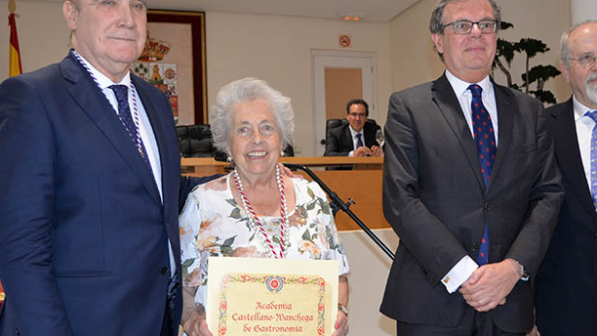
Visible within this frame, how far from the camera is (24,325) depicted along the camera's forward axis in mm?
1256

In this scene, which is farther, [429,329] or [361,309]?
[361,309]

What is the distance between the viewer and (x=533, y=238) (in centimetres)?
169

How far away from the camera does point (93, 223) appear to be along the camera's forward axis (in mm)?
1357

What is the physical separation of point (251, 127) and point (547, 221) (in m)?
0.95

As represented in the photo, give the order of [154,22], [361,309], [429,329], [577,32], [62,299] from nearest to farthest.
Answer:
1. [62,299]
2. [429,329]
3. [577,32]
4. [361,309]
5. [154,22]

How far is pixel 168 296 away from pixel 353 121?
5.00m

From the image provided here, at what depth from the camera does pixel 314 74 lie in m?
9.05

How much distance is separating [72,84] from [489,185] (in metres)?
1.20

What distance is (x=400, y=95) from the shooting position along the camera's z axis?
1909 millimetres

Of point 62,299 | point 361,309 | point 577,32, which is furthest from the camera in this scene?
point 361,309

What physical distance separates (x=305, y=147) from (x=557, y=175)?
282 inches

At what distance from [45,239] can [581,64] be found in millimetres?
1808

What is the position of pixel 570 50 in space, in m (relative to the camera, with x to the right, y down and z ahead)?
(0.99, -0.43, 2.05)

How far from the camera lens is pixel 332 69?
9.23m

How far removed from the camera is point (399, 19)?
29.6 feet

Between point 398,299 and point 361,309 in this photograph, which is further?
point 361,309

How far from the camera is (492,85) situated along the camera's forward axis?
76.2 inches

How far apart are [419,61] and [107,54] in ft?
24.1

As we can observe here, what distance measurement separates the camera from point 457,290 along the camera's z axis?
5.50 ft

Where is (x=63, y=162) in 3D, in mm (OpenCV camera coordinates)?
(-542, -11, 1358)

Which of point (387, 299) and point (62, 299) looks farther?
point (387, 299)

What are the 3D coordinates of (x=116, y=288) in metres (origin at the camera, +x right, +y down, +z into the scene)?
(-0.43, 0.29, 1.37)
